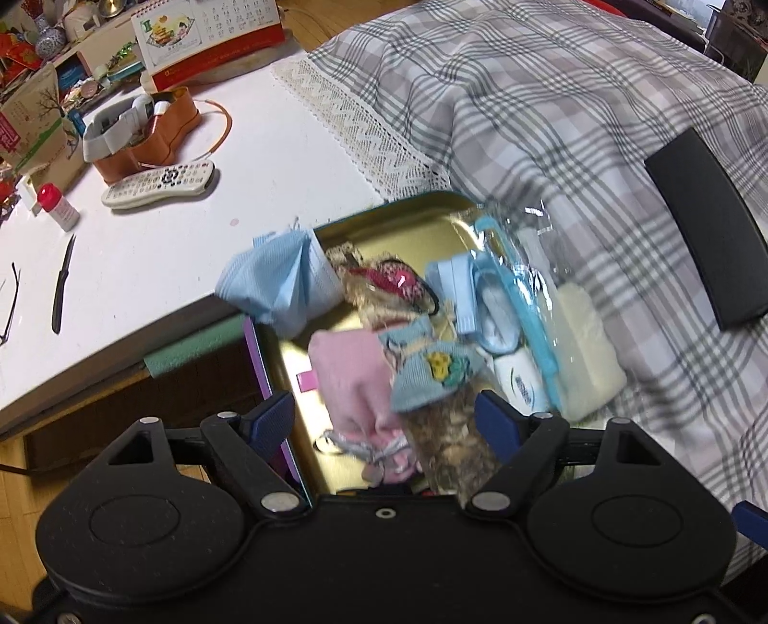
1. Is the blue face mask slimmer than 100 millimeters?
yep
2. can you tell me if the tissue pack is down or up from the remote in the picture?
down
3. Would you say the blue face mask is closer to the viewer than the remote, or farther from the viewer?
closer
4. To reach the tissue pack, which way would the remote need to slide across the image, right or left?
right
5. Find the tissue pack in the image. Is the pink pouch to the right or left of it?
left
